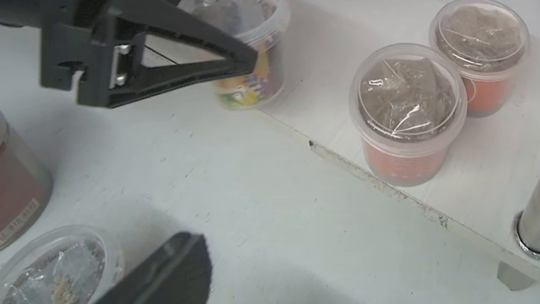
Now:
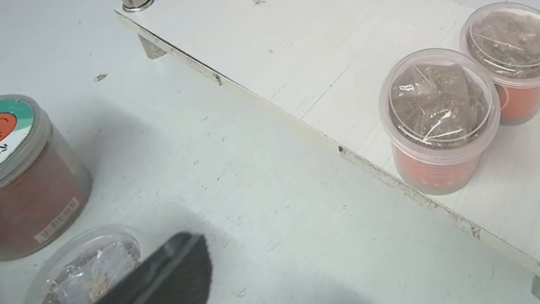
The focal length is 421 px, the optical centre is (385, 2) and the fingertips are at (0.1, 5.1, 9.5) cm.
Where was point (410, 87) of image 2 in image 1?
[379, 82]
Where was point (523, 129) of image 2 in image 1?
[490, 121]
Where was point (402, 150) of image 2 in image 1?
[372, 144]
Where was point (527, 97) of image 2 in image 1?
[494, 89]
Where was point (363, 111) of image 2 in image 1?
[333, 106]
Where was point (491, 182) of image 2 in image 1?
[459, 173]
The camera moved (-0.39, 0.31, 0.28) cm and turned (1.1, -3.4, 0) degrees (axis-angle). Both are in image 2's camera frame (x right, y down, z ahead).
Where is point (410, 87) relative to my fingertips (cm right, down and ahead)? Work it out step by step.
Match in image 1: (379, 82)
Lens distortion: small
Without the rotation = (379, 82) rotated by (-1.1, 3.4, 0) degrees = (404, 90)
Shift in x = 404 - 410 = -6 px, too small to triangulate
Estimated depth ≈ 28.3 cm
Right of the camera ≈ 1.7 cm
Down from the camera ≈ 5.3 cm
Offset = (right, down, depth) - fingertips = (1.7, 5.3, 28.3) - (0.1, 5.1, 9.5) = (1.6, 0.2, 18.8) cm
Is that point where the fingertips would close? no
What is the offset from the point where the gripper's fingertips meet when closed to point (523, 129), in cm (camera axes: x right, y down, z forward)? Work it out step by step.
Match in image 1: (490, 121)
Lens distortion: small
Without the rotation = (490, 121) rotated by (-1.1, 3.4, 0) degrees = (518, 132)
Shift in x = 518 - 523 = -5 px, too small to triangulate
Estimated depth ≈ 33.5 cm
Right of the camera ≈ 10.9 cm
Down from the camera ≈ 9.4 cm
Offset = (right, down, depth) - fingertips = (10.9, 9.4, 33.5) - (0.1, 5.1, 9.5) = (10.8, 4.3, 24.0) cm
Is that point where the fingertips would close? no
